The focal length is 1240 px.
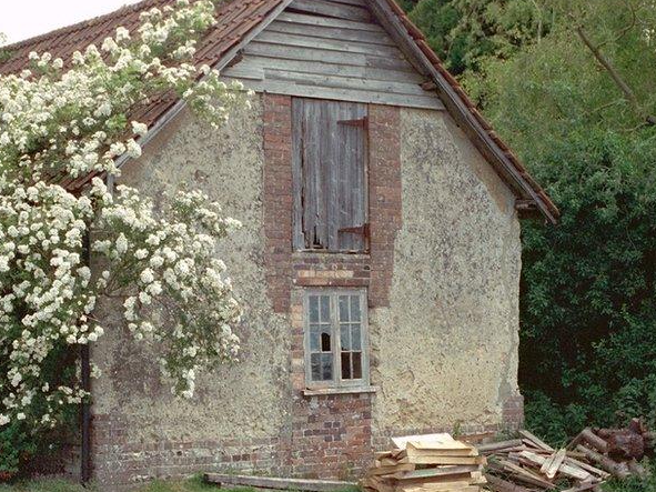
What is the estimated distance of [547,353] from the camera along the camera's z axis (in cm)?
2038

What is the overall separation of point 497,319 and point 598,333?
2.91 metres

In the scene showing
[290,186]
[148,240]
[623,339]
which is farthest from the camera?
[623,339]

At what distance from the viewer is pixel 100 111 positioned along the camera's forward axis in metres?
14.1

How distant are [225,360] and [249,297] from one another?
1.38m

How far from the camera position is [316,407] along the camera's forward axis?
15814 millimetres

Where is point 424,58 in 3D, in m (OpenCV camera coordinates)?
(1.29, -2.52, 16.89)

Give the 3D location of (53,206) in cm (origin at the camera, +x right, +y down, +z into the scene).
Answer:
(-292, -43, 1312)

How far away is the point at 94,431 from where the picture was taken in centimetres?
1385

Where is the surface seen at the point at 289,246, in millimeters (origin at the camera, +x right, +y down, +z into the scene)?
(-493, 0, 15769)

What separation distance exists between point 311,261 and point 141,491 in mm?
3773

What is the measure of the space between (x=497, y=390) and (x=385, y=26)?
17.6ft

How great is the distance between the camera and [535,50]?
27.5 m

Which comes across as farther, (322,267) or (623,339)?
(623,339)

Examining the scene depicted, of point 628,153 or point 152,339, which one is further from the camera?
point 628,153

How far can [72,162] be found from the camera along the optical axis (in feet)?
43.8

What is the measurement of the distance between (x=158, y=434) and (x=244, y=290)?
2.12 meters

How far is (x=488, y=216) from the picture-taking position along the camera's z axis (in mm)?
17874

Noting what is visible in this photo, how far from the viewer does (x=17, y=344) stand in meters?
12.7

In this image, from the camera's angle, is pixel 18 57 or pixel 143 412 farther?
pixel 18 57

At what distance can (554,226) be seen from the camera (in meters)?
20.1

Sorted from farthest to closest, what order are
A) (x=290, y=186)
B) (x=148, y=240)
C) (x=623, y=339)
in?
(x=623, y=339) → (x=290, y=186) → (x=148, y=240)

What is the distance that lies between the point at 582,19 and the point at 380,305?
501 inches
